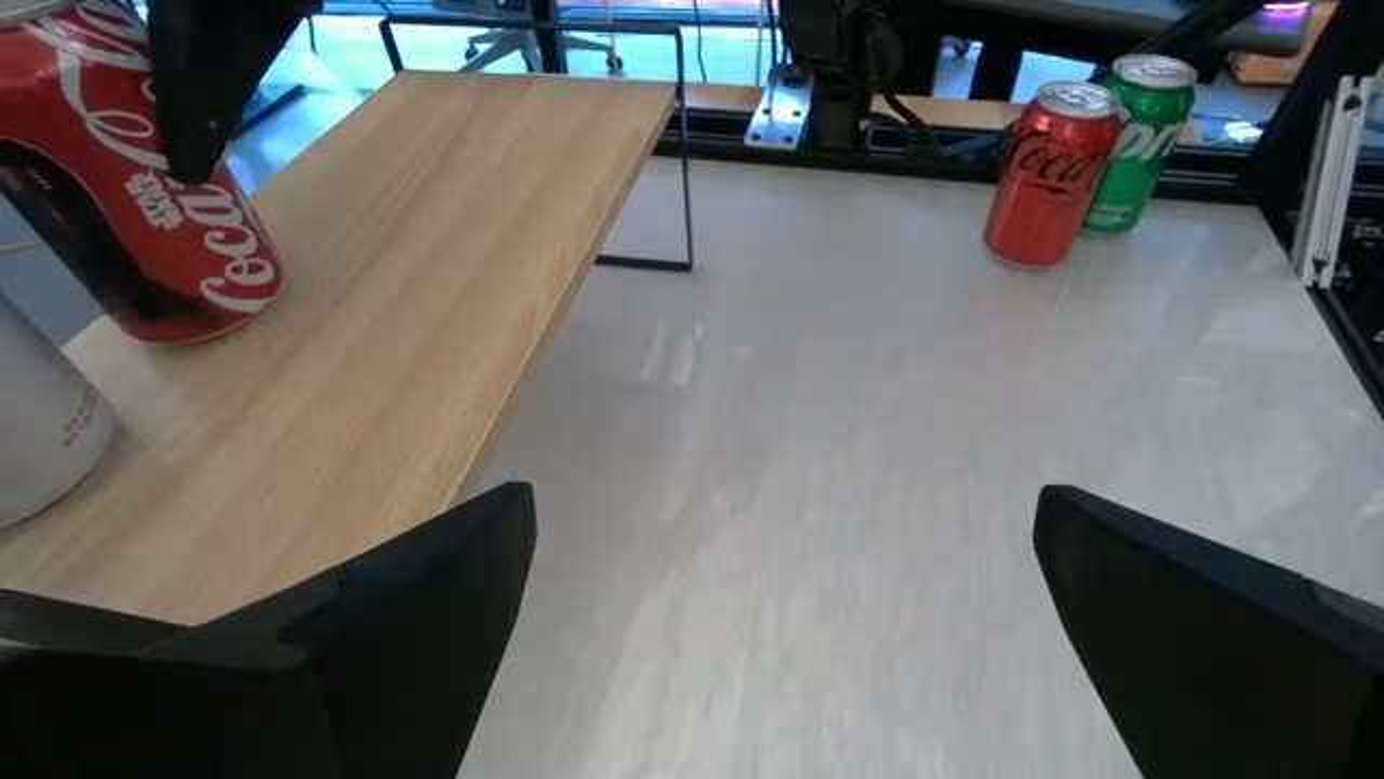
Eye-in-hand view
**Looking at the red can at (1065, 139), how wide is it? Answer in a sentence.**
The real-world width of the red can at (1065, 139) is close to 6.3 cm.

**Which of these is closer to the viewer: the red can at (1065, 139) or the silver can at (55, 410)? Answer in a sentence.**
Between the silver can at (55, 410) and the red can at (1065, 139), the nearer to the camera turns out to be the silver can.

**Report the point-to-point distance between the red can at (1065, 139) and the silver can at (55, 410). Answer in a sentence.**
Measured point to point, the red can at (1065, 139) and the silver can at (55, 410) are 52.9 cm apart.

